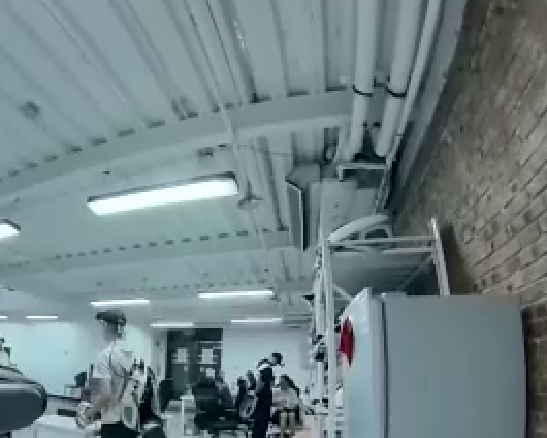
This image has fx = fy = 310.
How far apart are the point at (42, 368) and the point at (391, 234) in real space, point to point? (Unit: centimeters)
560 centimeters
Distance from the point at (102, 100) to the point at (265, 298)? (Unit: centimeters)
356 centimeters
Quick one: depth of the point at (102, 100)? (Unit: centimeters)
188 centimeters
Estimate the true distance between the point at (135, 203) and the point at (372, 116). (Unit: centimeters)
175 centimeters
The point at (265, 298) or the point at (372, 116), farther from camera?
The point at (265, 298)
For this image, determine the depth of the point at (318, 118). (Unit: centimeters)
202 centimeters
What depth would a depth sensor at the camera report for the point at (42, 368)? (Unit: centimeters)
391 centimeters
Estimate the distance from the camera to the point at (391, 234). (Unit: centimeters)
172 centimeters
